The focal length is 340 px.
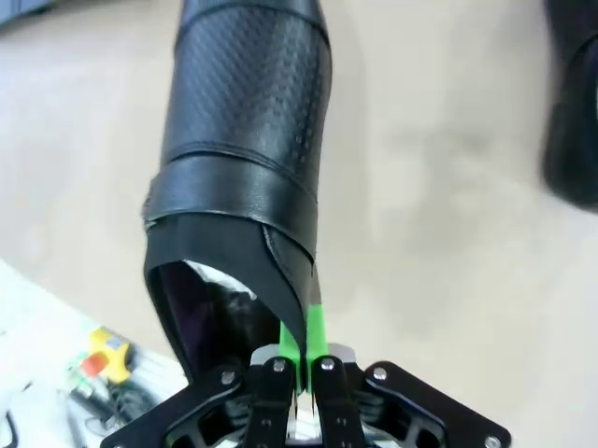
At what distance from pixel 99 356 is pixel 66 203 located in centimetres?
29.7

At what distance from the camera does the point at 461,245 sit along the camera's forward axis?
0.26 meters

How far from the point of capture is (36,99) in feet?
1.09

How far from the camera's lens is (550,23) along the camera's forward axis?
7.81 inches

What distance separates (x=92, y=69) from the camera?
0.30 meters

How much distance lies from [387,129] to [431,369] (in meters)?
0.22

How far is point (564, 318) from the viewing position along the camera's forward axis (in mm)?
248

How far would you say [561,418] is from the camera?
0.869 ft

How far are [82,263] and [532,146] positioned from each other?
49.2cm

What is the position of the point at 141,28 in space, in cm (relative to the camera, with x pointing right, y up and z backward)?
(-16.2, 20.9, -28.1)

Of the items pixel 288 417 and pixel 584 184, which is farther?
pixel 584 184

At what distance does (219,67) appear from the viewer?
0.12 m

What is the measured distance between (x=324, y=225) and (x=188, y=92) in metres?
0.18

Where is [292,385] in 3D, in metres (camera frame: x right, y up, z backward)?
(-0.002, -0.047, -0.096)

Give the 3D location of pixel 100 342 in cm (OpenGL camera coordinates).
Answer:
(-35.1, -19.7, -50.7)

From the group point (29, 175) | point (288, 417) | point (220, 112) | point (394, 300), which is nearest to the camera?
point (288, 417)

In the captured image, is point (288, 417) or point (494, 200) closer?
point (288, 417)

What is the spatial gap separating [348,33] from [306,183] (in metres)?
0.19

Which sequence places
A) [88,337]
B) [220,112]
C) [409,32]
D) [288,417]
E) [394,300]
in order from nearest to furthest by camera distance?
[288,417]
[220,112]
[409,32]
[394,300]
[88,337]

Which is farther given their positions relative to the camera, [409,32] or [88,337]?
[88,337]

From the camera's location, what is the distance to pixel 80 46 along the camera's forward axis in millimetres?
300

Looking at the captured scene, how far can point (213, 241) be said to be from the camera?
106 millimetres

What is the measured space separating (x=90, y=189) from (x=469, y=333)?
42.1cm
